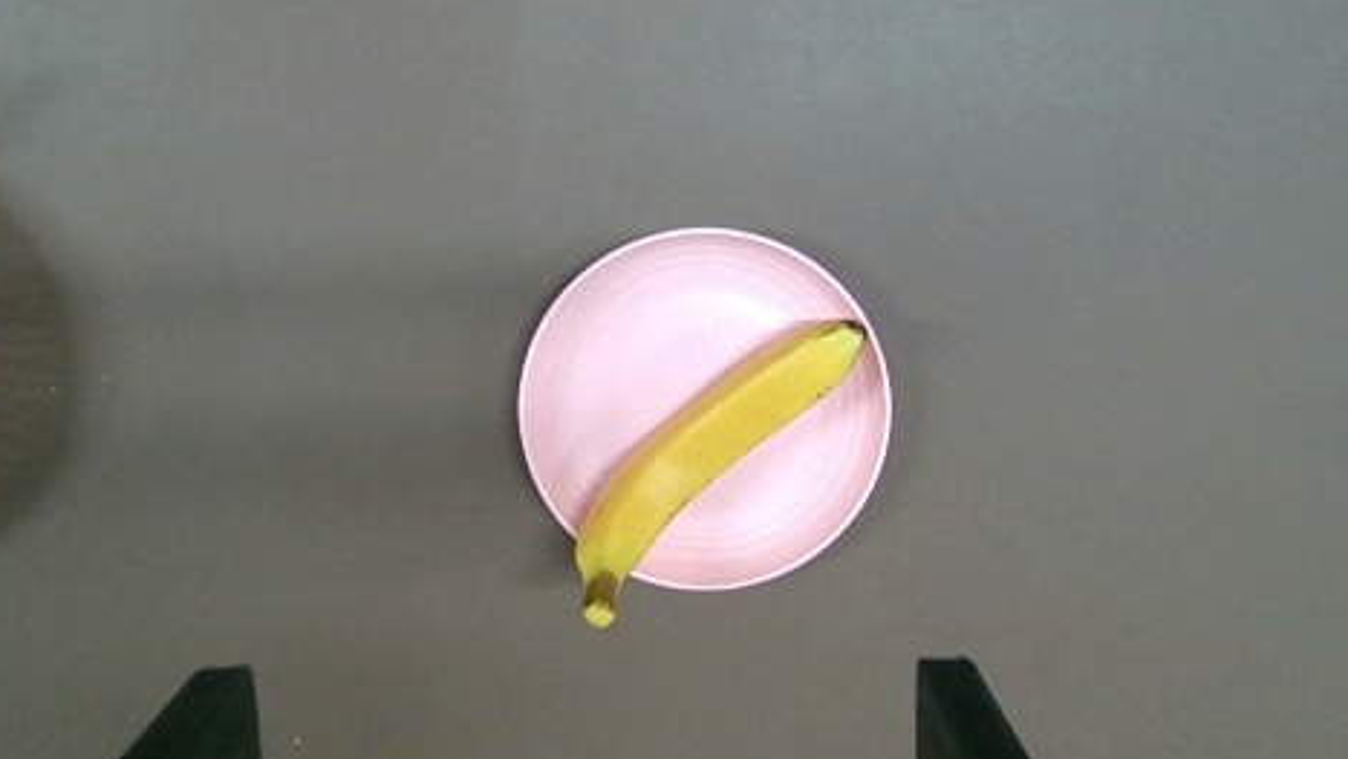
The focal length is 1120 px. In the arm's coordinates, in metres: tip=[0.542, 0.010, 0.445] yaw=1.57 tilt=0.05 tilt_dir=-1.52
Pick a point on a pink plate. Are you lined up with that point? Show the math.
Pink plate: at (671, 307)
Spot straight below the gripper: (677, 290)
Offset right in the picture ~ -0.003 m
Offset up in the picture ~ -0.010 m
Picture right, in the arm's axes = (cos(yaw), sin(yaw)) = (cos(1.57), sin(1.57)) = (0.001, 1.000)
Picture up, in the arm's axes = (-sin(yaw), cos(yaw)) = (-1.000, 0.001)
Move = offset right * picture right + offset up * picture up = -0.003 * (0.001, 1.000) + (-0.010) * (-1.000, 0.001) = (0.010, -0.003) m
Target = tip + move = (0.542, 0.010) + (0.010, -0.003) = (0.552, 0.007) m
Distance to move = sqrt(0.010**2 + (-0.003)**2) = 0.010 m
Lined up (within 0.02 m)? 0.010 < 0.02, so yes
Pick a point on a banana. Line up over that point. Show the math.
Banana: at (806, 365)
Spot straight below the gripper: (677, 290)
Offset right in the picture ~ 0.066 m
Offset up in the picture ~ -0.035 m
Picture right, in the arm's axes = (cos(yaw), sin(yaw)) = (cos(1.57), sin(1.57)) = (0.001, 1.000)
Picture up, in the arm's axes = (-sin(yaw), cos(yaw)) = (-1.000, 0.001)
Move = offset right * picture right + offset up * picture up = 0.066 * (0.001, 1.000) + (-0.035) * (-1.000, 0.001) = (0.035, 0.066) m
Target = tip + move = (0.542, 0.010) + (0.035, 0.066) = (0.577, 0.076) m
Distance to move = sqrt(0.035**2 + 0.066**2) = 0.075 m
Already lined up (within 0.02 m)? 0.075 >= 0.02, so no
